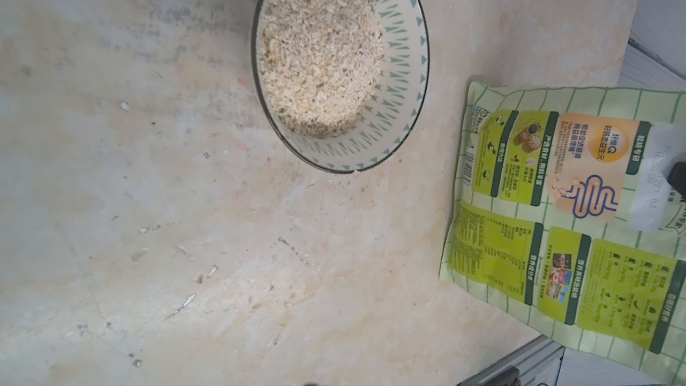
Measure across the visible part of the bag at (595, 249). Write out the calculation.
Actual size ≈ 19.5 cm
Edges: (580, 349), (620, 87)
Apparent size = √((620 − 580)² + (349 − 87)²) = 265 px
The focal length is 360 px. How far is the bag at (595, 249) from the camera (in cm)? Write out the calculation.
Depth = focal length × actual size ÷ apparent size = 360 × 19.5 ÷ 265 = 26.5 cm
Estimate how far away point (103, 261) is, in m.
0.195
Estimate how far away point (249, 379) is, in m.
0.272
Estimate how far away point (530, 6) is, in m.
0.388
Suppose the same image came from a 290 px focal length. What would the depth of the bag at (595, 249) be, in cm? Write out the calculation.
Depth = focal length × actual size ÷ apparent size = 290 × 19.5 ÷ 265 = 21.3 cm
